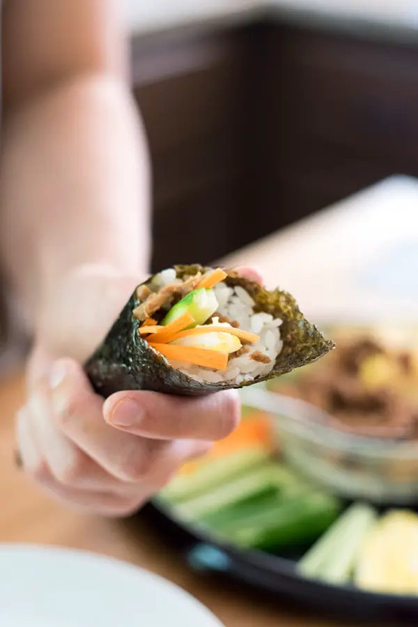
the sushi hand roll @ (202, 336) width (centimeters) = 5.2
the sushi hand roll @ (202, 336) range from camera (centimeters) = 50.0
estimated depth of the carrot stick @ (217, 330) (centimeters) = 50.3
